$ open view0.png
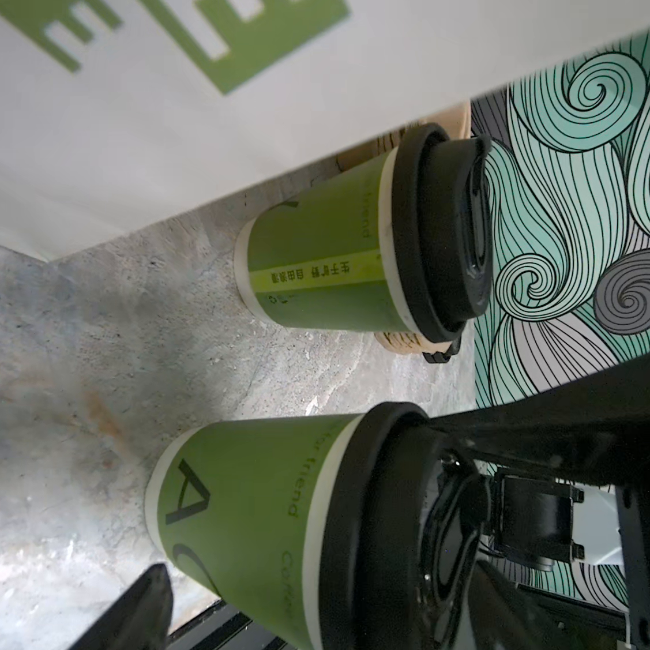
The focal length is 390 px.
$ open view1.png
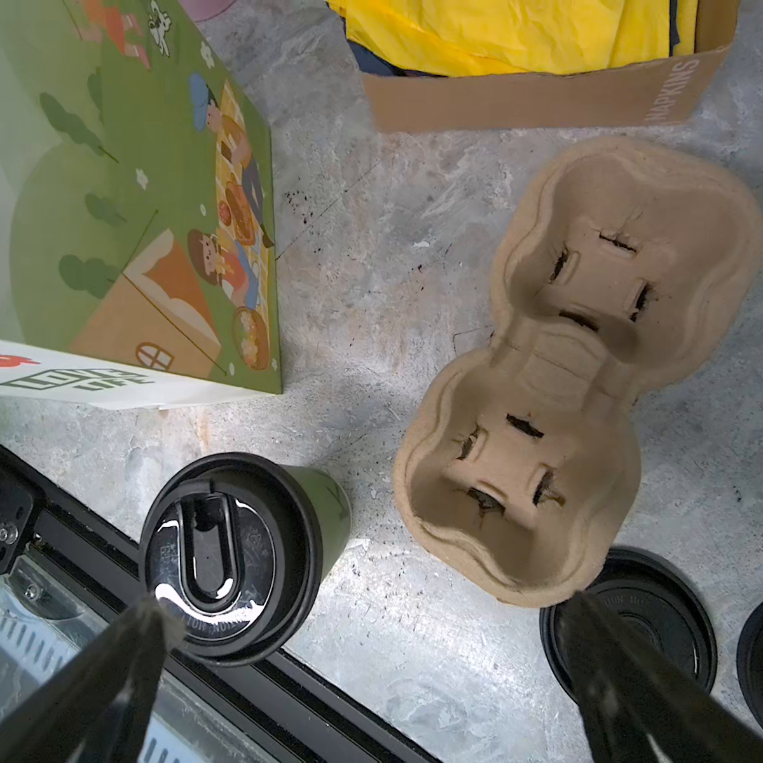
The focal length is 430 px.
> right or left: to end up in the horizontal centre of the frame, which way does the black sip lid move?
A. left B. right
B
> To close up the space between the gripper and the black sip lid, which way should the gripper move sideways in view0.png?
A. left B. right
B
